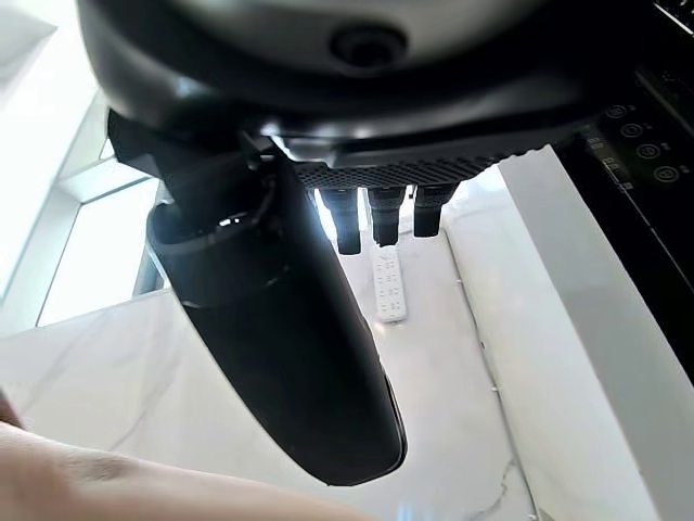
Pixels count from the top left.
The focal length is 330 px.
<question>At what distance from the camera does the point at x=397, y=176 appear? Reply in plain English.</question>
<answer>Roughly 7.5 cm from the viewpoint.</answer>
<question>i need the depth for the point at x=127, y=97
Reply in plain English.</question>
<answer>I'd estimate 5.0 cm.</answer>
<question>The point at x=311, y=416 — depth? Reply in plain English.</question>
<answer>Depth: 7.6 cm.</answer>
<question>What depth would a depth sensor at the camera report for the point at x=601, y=468? Reply in plain English.</question>
<answer>Looks like 22.6 cm.</answer>
<question>Along the viewing direction, how far away is the point at x=281, y=329? Reply in plain English.</question>
<answer>Maybe 6.6 cm.</answer>
<question>Estimate how far the point at x=281, y=329 lies from the point at x=311, y=416 in the physical scene. Reply in plain English.</question>
<answer>About 2.4 cm.</answer>
